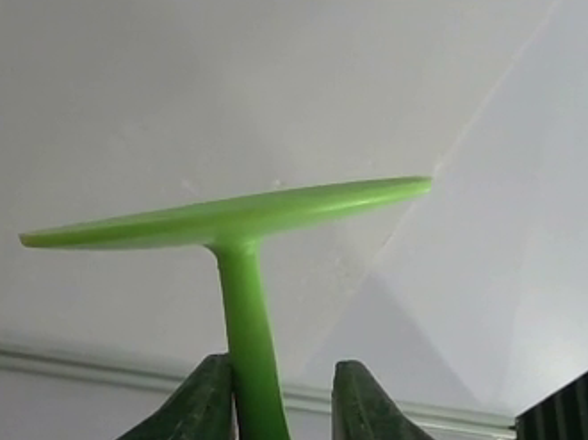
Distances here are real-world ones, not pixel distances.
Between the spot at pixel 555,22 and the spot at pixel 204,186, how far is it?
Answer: 31 cm
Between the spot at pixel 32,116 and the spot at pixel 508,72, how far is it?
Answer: 36 cm
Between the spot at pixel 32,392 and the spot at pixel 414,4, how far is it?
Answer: 72 cm
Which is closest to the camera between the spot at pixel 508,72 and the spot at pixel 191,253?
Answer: The spot at pixel 508,72
